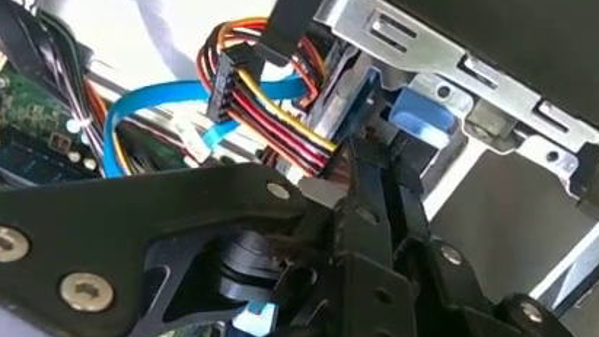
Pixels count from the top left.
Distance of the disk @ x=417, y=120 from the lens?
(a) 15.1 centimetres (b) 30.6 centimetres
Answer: (a)
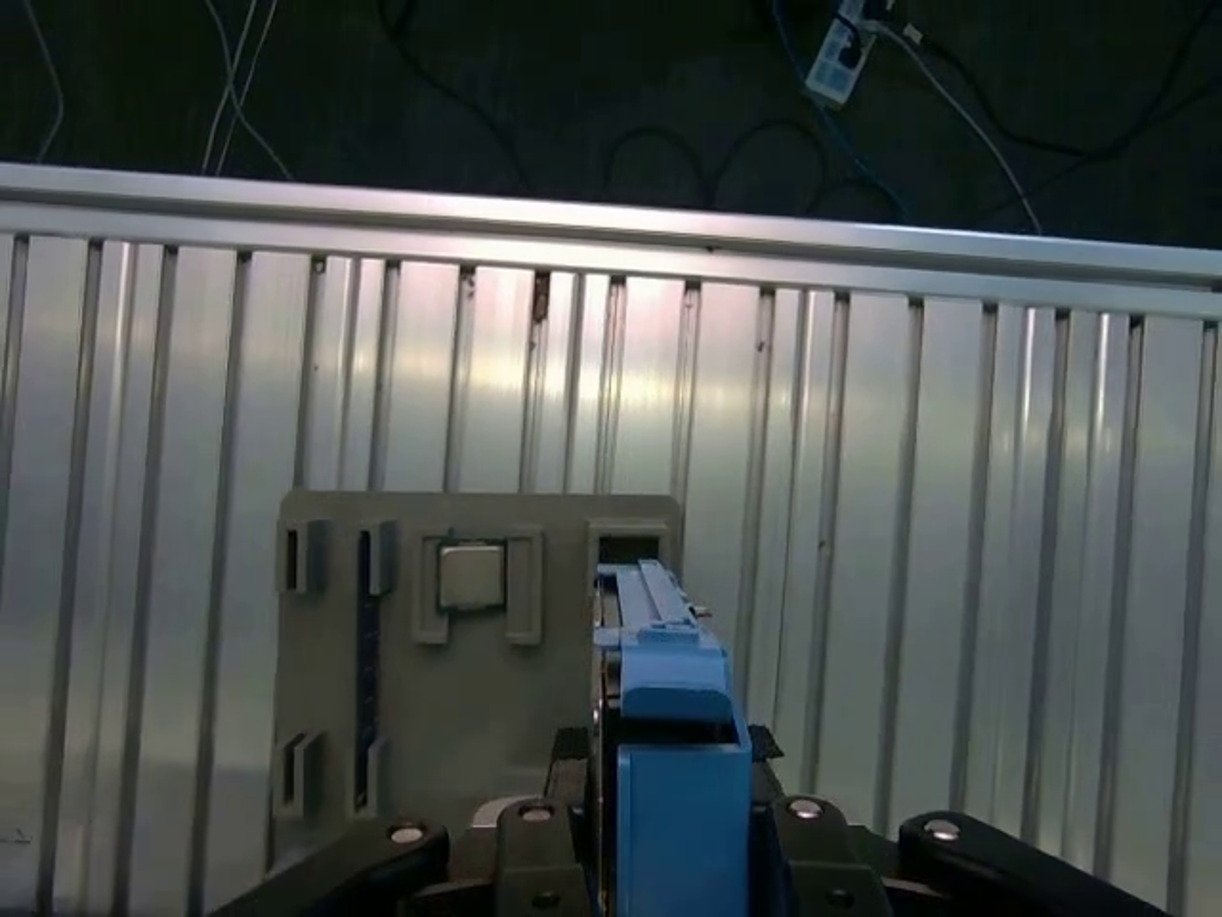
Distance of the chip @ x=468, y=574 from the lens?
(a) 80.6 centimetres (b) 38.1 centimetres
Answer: (b)
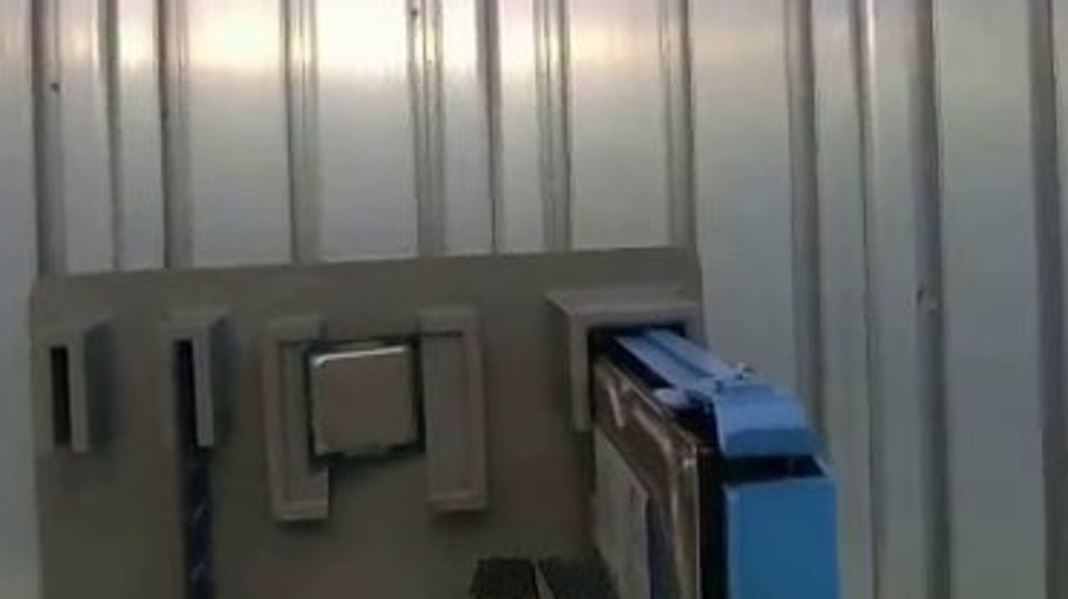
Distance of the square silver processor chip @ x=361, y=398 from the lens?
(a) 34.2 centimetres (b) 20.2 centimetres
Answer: (a)
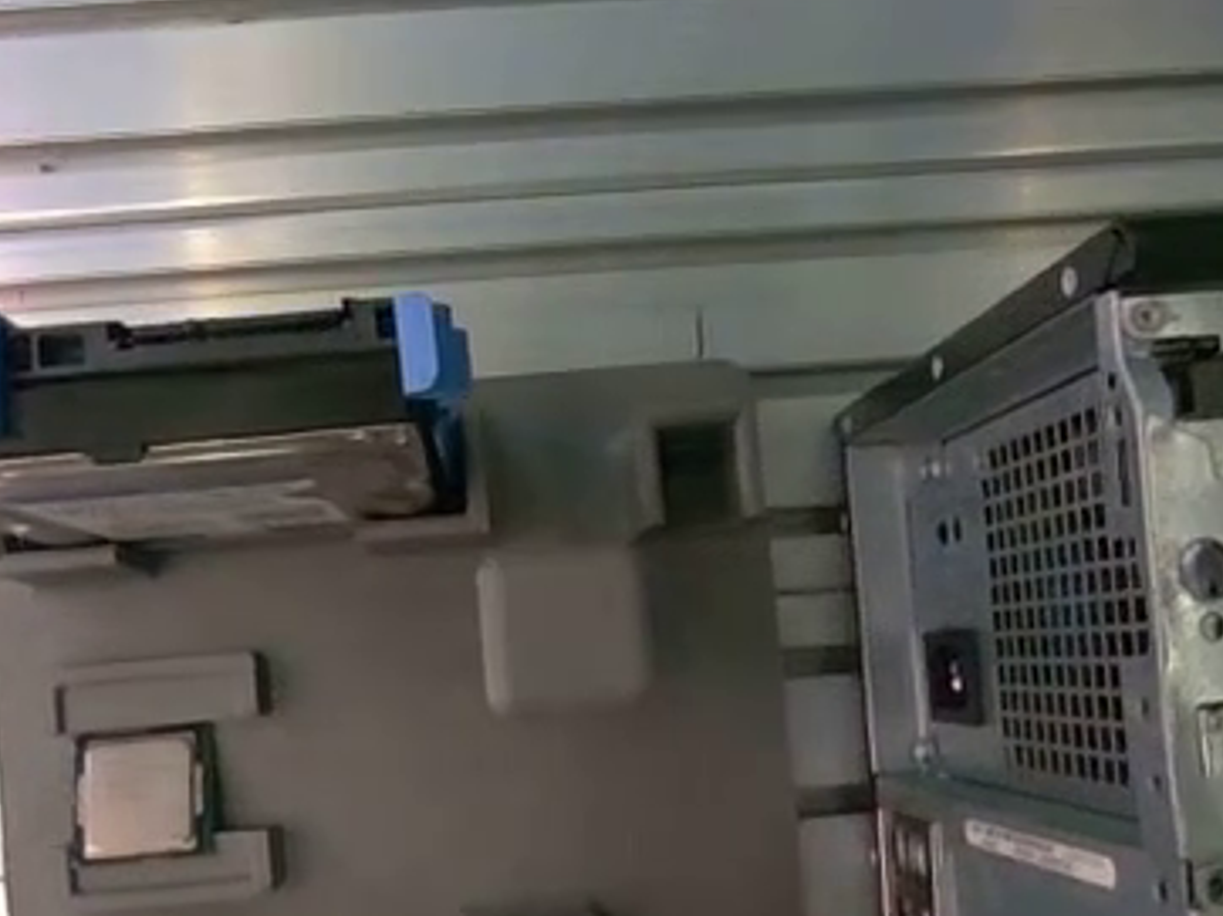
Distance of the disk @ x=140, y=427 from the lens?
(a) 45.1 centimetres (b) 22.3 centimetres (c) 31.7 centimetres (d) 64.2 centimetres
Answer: (b)
